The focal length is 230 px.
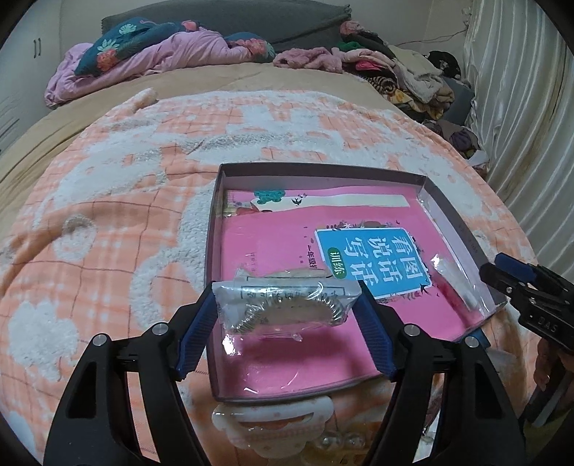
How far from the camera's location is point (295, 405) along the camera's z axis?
10.9 centimetres

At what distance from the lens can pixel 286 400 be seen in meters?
0.11

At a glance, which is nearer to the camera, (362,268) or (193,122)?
(362,268)

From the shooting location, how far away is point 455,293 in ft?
0.65

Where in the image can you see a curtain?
(523, 107)

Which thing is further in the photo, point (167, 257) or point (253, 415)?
point (167, 257)

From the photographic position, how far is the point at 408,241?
243 mm

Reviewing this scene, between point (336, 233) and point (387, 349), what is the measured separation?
174 mm

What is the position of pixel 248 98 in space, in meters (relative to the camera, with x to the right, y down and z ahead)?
(-0.101, -0.350, 0.506)

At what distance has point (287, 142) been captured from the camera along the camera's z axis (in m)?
0.36

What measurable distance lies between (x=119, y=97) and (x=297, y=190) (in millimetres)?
872

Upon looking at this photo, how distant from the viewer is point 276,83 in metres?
0.69

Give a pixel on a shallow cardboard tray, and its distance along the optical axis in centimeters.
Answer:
(322, 167), 26.6 centimeters

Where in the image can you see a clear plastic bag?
[286,307]

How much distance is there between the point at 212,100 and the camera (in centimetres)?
48.4

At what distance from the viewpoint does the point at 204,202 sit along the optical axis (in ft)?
0.79

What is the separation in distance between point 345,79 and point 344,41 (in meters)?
0.79

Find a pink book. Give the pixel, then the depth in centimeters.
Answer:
[271, 238], 22.2 centimeters

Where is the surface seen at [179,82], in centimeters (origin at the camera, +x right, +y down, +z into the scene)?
(-42.4, -59.1, 66.5)
